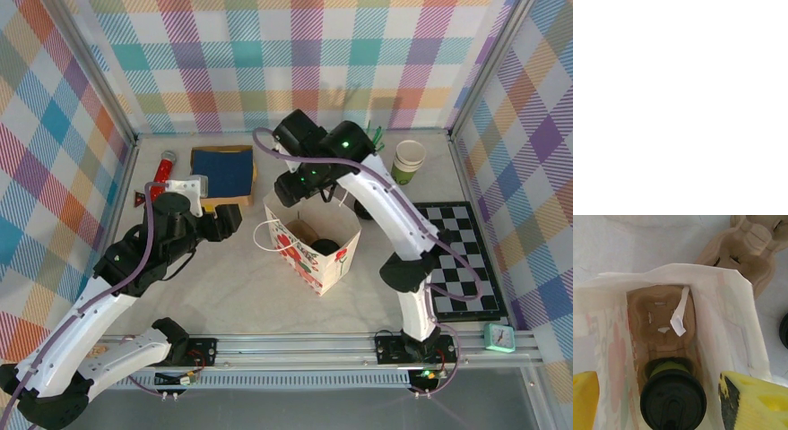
what correction lines the end effector up with the takeout coffee at <673, 402>? horizontal and vertical
Give it in metres. -> 0.022 meters right; 0.158 meters down
Moving forward 0.6 meters along where it's aimed, does the hand stay short of the brown carrier at <657, 316>? Write 1 for yes and 0 for no. -> 0
how far forward must the claw go to be level with the takeout coffee at <673, 402>
Give it in metres. -> 0.114 meters
